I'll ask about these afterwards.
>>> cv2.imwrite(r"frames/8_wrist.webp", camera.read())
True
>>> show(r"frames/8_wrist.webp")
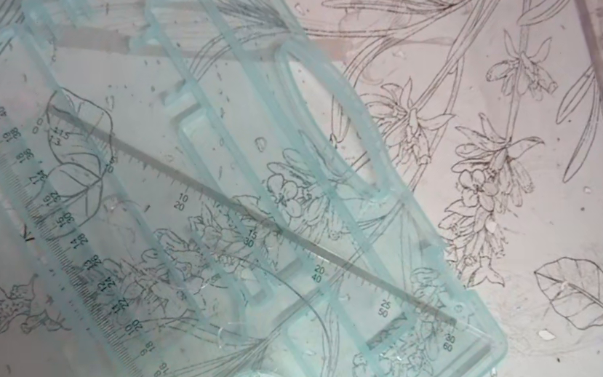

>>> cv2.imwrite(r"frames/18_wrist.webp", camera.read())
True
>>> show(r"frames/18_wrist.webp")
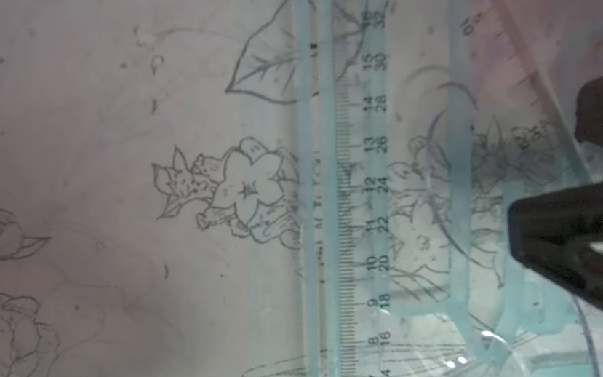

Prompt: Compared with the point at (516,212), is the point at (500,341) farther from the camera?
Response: yep

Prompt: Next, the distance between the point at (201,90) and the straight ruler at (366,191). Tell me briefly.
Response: Looks like 5.4 cm.

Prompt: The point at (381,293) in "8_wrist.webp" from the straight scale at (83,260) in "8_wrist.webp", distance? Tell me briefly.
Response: Close to 13.5 cm.

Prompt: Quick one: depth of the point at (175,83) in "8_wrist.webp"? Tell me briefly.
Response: 22.7 cm or so.

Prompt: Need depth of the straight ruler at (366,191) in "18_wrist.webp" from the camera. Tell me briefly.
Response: Estimated at 14.6 cm.

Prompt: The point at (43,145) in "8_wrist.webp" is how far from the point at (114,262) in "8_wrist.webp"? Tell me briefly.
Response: Around 5.7 cm.

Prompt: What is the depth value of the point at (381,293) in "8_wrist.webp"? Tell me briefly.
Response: About 23.0 cm.

